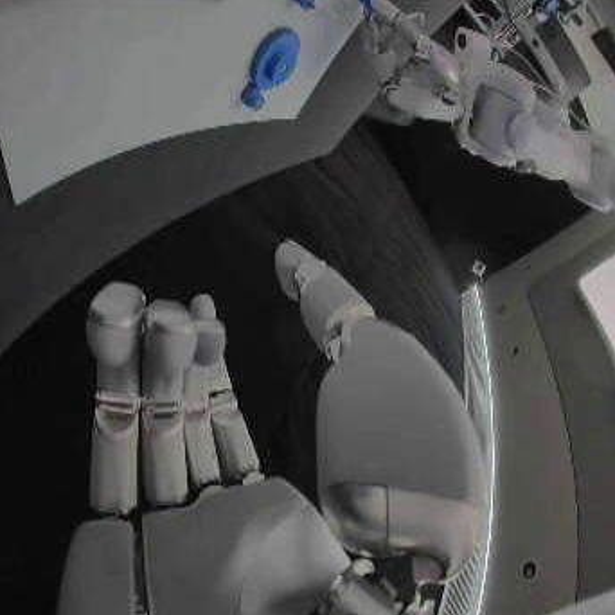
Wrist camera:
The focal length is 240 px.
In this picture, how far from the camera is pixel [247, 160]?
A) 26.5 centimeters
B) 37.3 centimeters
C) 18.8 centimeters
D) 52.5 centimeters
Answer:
B) 37.3 centimeters
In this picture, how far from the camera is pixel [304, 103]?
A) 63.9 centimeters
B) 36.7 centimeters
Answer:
B) 36.7 centimeters
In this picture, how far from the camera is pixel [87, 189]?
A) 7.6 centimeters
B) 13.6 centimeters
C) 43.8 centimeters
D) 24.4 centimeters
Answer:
B) 13.6 centimeters
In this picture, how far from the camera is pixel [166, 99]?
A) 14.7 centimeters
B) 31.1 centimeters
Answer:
A) 14.7 centimeters
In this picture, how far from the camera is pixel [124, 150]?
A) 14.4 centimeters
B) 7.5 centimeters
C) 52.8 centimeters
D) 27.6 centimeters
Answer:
A) 14.4 centimeters
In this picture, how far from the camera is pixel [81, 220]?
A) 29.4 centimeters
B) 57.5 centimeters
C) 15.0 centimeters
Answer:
C) 15.0 centimeters
